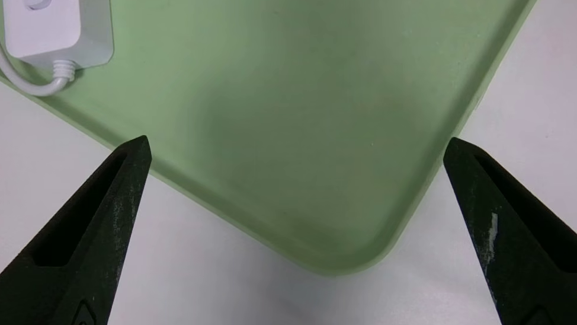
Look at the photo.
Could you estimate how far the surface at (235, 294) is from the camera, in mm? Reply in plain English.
The range from the camera to the surface at (235, 294) is 211 millimetres.

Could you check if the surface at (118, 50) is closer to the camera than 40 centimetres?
Yep.

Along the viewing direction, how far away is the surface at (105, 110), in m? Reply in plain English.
From the lens, the surface at (105, 110) is about 0.225 metres away.

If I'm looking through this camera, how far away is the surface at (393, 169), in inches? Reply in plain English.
Relative to the camera, the surface at (393, 169) sits at a depth of 7.9 inches.

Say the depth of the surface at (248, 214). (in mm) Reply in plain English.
The surface at (248, 214) has a depth from the camera of 210 millimetres.

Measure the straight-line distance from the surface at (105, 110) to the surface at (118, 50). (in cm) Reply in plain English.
The distance separating the surface at (105, 110) and the surface at (118, 50) is roughly 3.7 centimetres.

